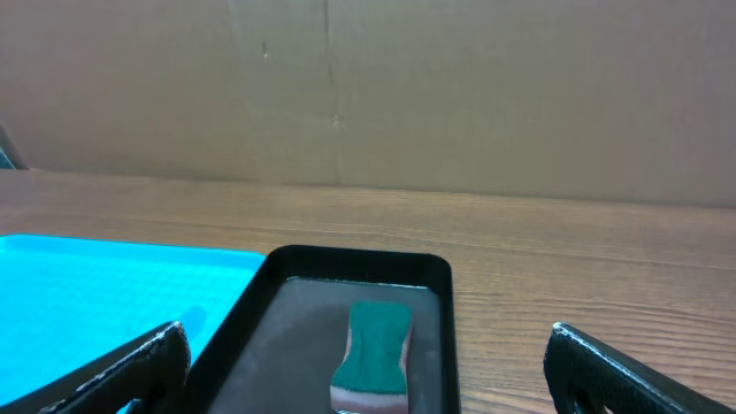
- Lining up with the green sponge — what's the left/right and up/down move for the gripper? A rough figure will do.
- right by 3 millimetres, down by 150 millimetres
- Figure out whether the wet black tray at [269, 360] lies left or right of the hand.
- left
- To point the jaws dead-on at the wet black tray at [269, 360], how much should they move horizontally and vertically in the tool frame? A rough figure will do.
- left by 81 millimetres, down by 176 millimetres
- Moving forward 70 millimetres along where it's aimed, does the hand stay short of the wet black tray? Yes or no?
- yes
